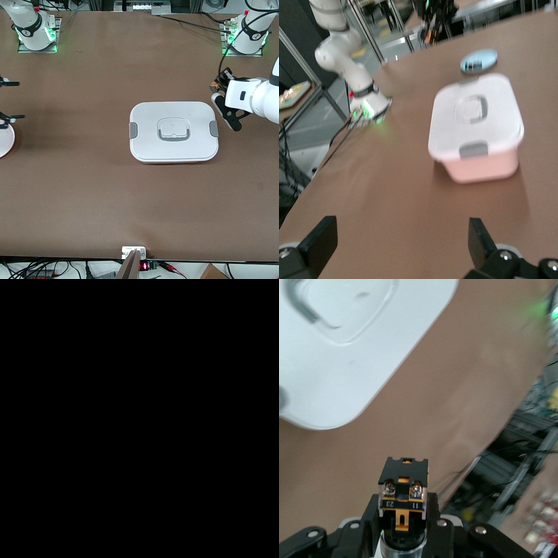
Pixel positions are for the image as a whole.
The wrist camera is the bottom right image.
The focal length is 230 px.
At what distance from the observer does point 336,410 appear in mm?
297

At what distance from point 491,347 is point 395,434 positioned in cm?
37.9

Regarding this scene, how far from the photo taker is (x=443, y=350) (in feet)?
1.843

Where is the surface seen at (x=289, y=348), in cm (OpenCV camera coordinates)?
(-13.9, -7.6, 24.3)

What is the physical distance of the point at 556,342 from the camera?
874 millimetres

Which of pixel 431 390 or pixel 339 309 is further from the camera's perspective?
pixel 431 390

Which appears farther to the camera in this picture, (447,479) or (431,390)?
(447,479)

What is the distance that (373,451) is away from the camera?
54.3 centimetres

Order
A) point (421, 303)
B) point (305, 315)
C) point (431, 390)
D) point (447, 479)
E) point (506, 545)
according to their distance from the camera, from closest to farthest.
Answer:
point (506, 545)
point (305, 315)
point (421, 303)
point (431, 390)
point (447, 479)

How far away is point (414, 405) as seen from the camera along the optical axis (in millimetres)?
569

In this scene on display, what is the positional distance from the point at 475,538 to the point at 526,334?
0.790 metres

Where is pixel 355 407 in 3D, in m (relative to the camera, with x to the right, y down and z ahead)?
(-0.088, -0.016, 0.311)

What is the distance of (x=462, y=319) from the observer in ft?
1.845

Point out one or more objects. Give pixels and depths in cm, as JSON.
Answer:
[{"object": "orange switch", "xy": [404, 496], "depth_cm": 12.3}]

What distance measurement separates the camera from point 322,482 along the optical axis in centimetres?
49.4

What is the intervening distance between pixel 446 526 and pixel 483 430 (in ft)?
2.315

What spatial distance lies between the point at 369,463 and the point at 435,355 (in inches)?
12.28

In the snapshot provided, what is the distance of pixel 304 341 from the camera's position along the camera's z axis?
0.249m
